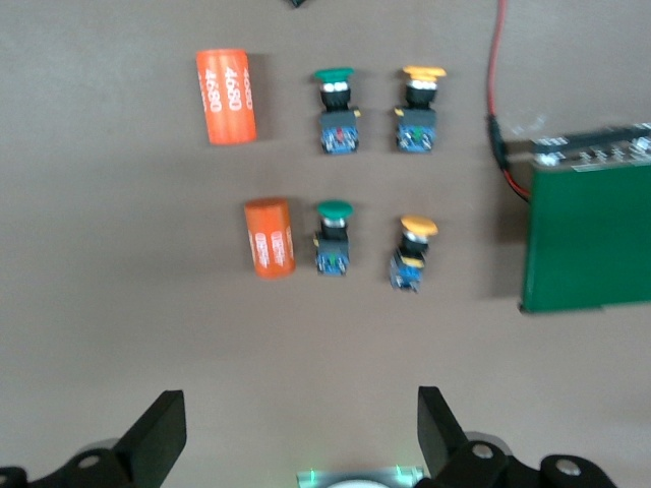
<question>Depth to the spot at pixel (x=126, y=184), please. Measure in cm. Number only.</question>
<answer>42.9</answer>
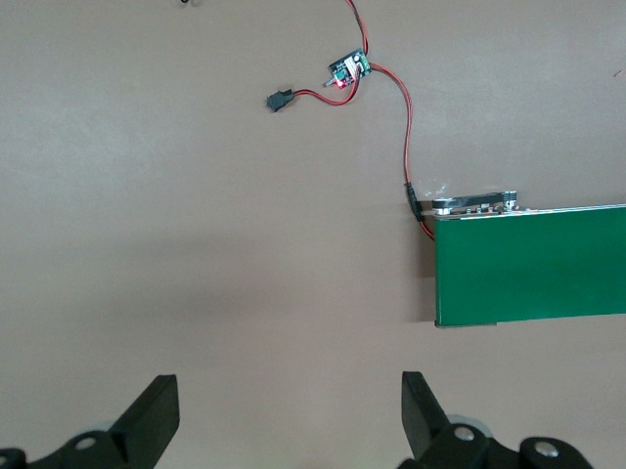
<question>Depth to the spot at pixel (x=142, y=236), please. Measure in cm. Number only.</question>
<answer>57.4</answer>
